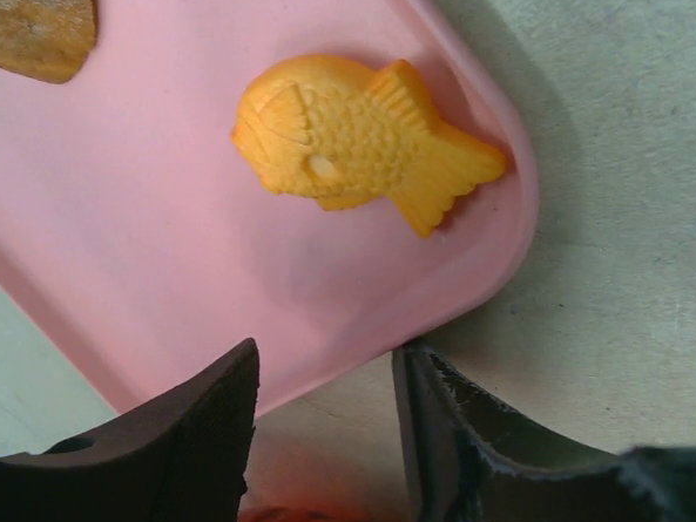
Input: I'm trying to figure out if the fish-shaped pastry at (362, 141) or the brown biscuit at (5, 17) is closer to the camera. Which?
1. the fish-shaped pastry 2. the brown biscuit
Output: 1
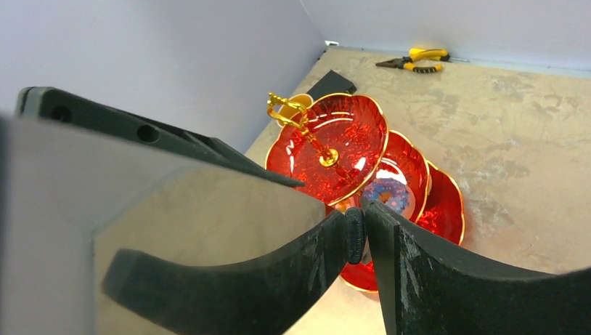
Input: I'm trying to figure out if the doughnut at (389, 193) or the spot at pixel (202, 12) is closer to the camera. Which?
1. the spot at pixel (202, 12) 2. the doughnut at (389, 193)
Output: 2
